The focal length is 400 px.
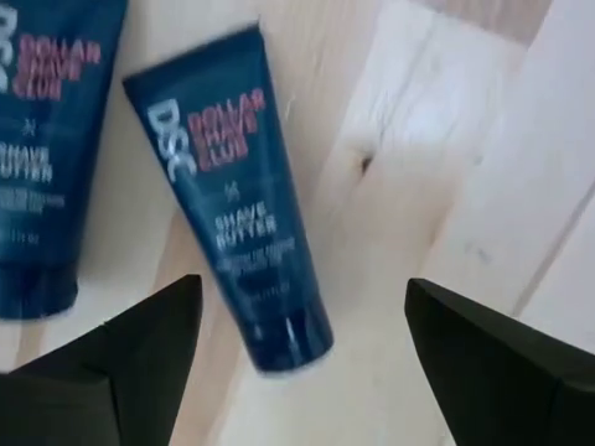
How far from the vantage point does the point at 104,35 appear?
112mm

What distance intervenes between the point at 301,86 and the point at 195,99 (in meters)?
0.035

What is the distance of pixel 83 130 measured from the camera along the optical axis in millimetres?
114

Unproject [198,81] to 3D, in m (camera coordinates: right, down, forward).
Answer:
(-0.028, -0.040, 0.112)

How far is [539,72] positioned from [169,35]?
4.56 inches

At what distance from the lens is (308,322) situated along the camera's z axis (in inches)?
4.97

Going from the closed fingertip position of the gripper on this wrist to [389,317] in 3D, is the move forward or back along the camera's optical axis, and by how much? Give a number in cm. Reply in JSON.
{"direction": "forward", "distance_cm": 4.6}

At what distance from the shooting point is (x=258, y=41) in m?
0.118

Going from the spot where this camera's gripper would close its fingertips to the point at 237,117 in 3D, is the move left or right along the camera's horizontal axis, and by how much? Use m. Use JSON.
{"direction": "left", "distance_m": 0.019}

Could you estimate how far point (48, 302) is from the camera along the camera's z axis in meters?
0.120

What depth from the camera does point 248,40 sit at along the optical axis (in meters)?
0.117

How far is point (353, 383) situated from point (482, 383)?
94 millimetres

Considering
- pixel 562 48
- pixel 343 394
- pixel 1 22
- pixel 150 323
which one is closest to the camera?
pixel 150 323

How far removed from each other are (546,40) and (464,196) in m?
0.052

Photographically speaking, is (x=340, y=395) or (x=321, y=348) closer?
(x=321, y=348)

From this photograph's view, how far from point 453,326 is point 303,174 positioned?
0.229 ft

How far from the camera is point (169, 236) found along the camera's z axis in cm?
13.9

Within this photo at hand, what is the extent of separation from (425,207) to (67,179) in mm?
115

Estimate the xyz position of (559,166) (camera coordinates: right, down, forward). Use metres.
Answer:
(0.087, -0.019, 0.141)

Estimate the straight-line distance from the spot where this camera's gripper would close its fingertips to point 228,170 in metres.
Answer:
0.041

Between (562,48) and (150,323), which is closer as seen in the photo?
(150,323)

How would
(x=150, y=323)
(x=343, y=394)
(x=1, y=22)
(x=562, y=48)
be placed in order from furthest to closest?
(x=343, y=394), (x=562, y=48), (x=1, y=22), (x=150, y=323)

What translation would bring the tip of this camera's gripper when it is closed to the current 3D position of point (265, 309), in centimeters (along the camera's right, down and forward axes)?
(-1.2, 0.7, 1.3)

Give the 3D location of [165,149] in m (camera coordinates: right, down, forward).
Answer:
(-0.039, -0.022, 0.115)

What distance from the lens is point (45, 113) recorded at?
10.9 cm

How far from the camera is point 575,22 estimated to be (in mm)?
128
